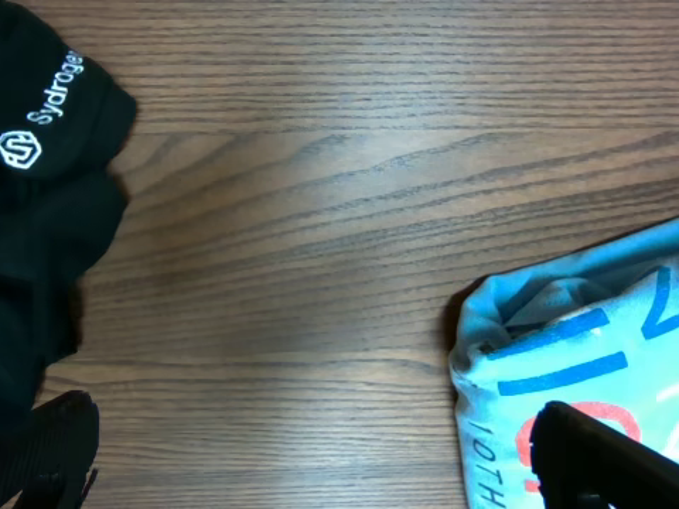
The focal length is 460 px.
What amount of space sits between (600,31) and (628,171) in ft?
0.245

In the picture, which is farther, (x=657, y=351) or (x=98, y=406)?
(x=98, y=406)

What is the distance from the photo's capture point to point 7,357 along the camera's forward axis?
220 mm

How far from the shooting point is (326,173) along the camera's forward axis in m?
0.241

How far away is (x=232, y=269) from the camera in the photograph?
245mm

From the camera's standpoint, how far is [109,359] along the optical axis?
248 mm

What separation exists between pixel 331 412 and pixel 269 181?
136 millimetres

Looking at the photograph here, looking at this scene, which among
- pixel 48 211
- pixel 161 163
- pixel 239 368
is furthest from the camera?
pixel 239 368

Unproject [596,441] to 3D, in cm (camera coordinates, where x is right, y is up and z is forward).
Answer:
(4.3, -3.1, 7.8)

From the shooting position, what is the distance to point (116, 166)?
0.230 meters

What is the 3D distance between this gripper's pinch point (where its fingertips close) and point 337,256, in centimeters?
15.8

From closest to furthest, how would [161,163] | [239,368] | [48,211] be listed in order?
[48,211], [161,163], [239,368]

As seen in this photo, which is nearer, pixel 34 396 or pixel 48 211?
pixel 48 211

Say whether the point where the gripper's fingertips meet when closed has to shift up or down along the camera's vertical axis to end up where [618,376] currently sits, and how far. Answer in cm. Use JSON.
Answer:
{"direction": "down", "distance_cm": 2.2}

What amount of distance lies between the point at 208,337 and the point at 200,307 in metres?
0.018

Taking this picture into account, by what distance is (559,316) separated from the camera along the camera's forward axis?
0.758 feet

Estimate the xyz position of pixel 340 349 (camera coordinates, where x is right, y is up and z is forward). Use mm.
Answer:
(0, -54, 259)

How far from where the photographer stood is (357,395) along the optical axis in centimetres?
26.5

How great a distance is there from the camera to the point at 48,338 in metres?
0.223

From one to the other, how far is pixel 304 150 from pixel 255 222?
0.150ft

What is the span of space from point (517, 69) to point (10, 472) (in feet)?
0.847

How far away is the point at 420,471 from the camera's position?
0.278 m

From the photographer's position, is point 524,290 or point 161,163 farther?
point 524,290

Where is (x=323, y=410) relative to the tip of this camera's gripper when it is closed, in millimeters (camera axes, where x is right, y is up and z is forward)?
(-4, -56, 170)

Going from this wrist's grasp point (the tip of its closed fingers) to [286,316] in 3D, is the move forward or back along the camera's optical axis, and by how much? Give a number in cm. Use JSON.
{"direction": "forward", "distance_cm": 15.8}

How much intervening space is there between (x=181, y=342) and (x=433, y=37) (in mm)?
209

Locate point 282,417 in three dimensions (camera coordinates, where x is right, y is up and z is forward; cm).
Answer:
(-3.3, -9.4, 26.3)
